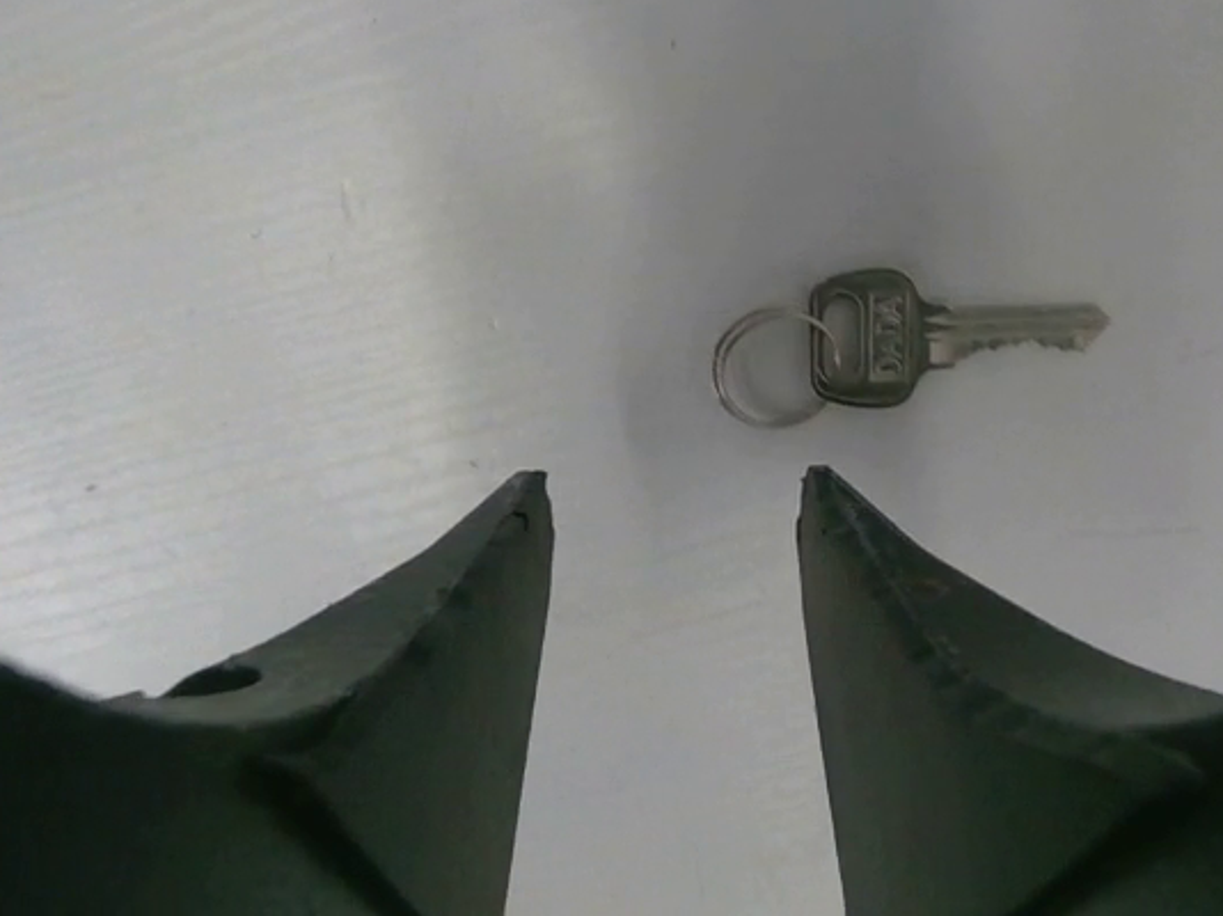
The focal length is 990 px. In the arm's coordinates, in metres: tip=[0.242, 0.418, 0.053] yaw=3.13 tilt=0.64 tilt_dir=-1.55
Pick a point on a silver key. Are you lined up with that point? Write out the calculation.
Silver key: pixel (912, 337)
Going straight down, the gripper lands at: (680, 423)
Offset right in the image ≈ 0.042 m
Offset up in the image ≈ 0.016 m
Image right, in the arm's axes = (cos(yaw), sin(yaw)) = (cos(3.13), sin(3.13)) = (-1.000, 0.012)
Image up, in the arm's axes = (-sin(yaw), cos(yaw)) = (-0.012, -1.000)
Move = offset right × image right + offset up × image up = 0.042 × (-1.000, 0.012) + 0.016 × (-0.012, -1.000) = (-0.042, -0.015) m
Target = tip + move = (0.242, 0.418) + (-0.042, -0.015) = (0.200, 0.403) m
Distance to move = √((-0.042)² + (-0.015)²) = 0.045 m
Lined up (within 0.02 m)? 0.045 ≥ 0.02, so no
